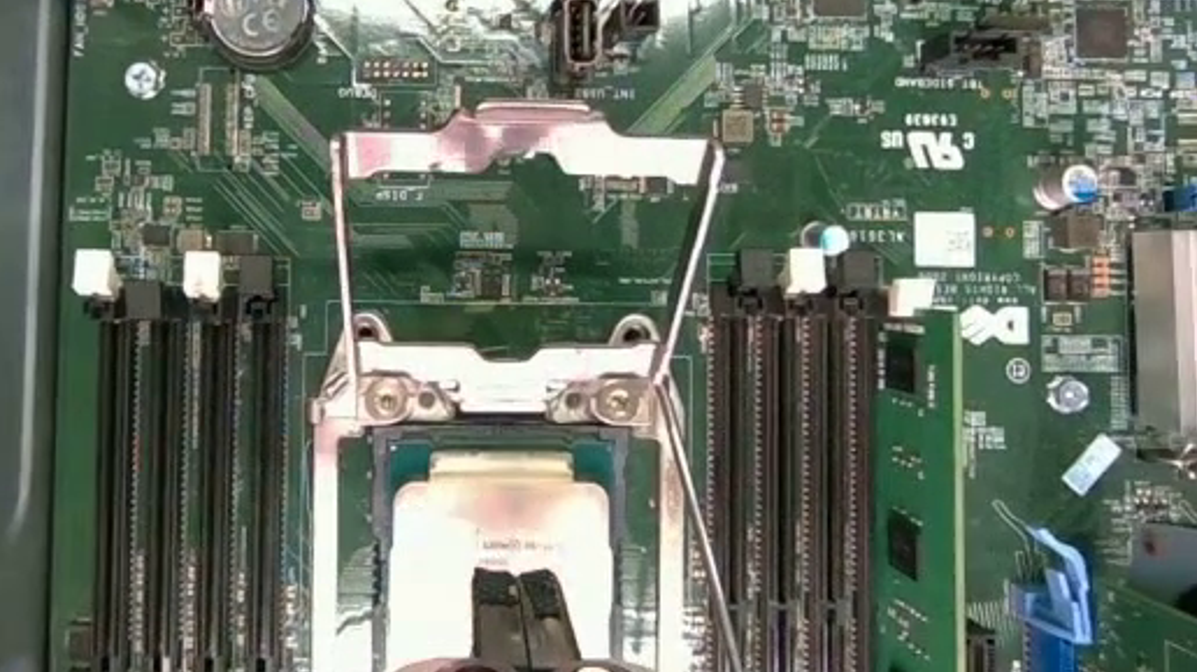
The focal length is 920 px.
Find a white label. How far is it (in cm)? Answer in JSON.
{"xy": [942, 233], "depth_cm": 19.4}
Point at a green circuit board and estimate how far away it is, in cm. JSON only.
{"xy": [807, 12], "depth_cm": 19.6}
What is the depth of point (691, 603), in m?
0.19
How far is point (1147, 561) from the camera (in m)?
0.17
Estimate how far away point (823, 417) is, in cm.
18.7
